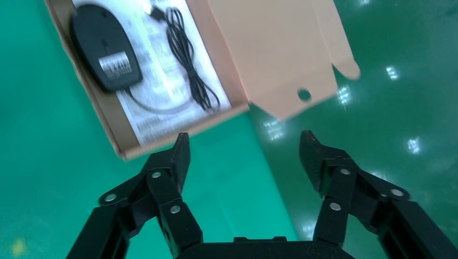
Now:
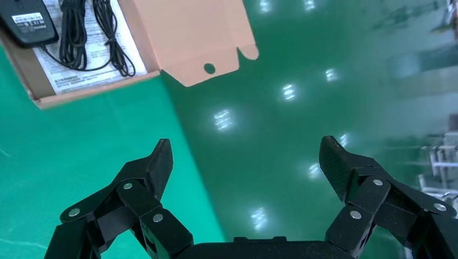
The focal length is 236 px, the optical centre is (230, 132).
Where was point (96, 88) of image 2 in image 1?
[180, 131]
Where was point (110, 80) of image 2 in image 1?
[193, 120]
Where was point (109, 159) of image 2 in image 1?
hidden
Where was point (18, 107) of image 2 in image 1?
[103, 161]
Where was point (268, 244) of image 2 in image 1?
on the gripper
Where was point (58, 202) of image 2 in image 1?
out of view
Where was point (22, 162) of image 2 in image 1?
hidden
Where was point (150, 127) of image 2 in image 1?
[237, 171]
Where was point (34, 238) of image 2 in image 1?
out of view
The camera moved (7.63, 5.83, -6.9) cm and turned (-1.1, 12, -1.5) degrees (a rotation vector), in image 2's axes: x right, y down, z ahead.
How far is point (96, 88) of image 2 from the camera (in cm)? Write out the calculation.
Match in image 1: (180, 131)
Lens distortion: small
Without the rotation = (180, 131) rotated by (1.1, -12, 1.5) degrees = (125, 124)
Parallax in y = 124 - 88 = 36 px
Pixels from centre = 124 - 132 = -8 px
Depth = (focal length × move down - pixels from centre × move ahead) / parallax = (236 × 5.83 - (-8) × (-6.9)) / 36 = (1375.88 - 55.2) / 36 = 1320.68 / 36 = 36.7 cm
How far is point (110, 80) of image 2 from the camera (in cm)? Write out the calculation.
Match in image 1: (193, 120)
Lens distortion: small
Without the rotation = (193, 120) rotated by (1.1, -12, 1.5) degrees = (140, 113)
Parallax in y = 113 - 80 = 33 px
Pixels from centre = 113 - 132 = -19 px
Depth = (focal length × move down - pixels from centre × move ahead) / parallax = (236 × 5.83 - (-19) × (-6.9)) / 33 = (1375.88 - 131.1) / 33 = 1244.78 / 33 = 37.7 cm
